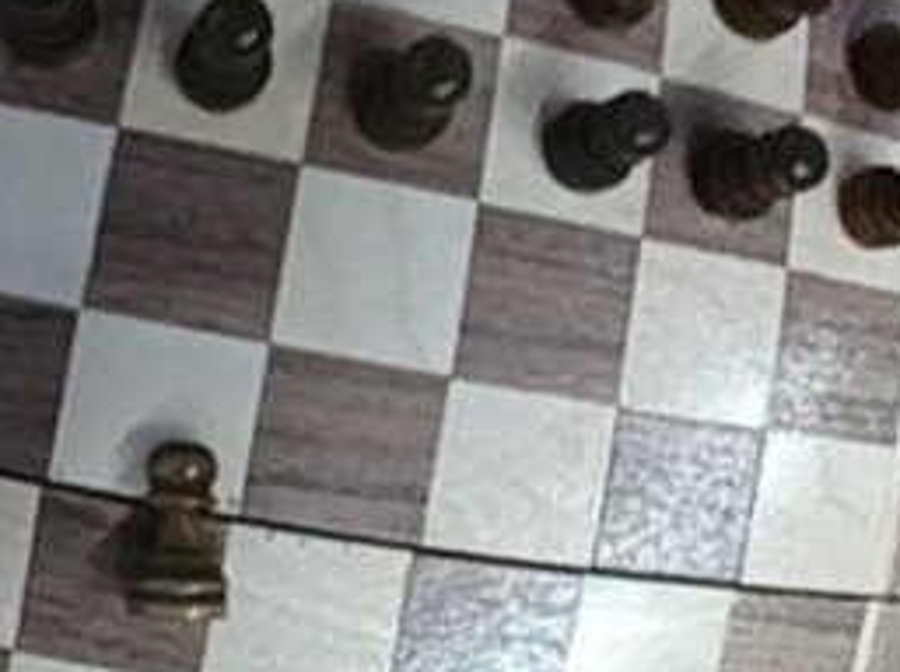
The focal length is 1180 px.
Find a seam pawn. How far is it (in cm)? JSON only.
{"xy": [173, 530], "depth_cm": 17.8}
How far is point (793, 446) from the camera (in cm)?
19.8
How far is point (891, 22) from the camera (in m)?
0.207
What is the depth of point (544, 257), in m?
0.197
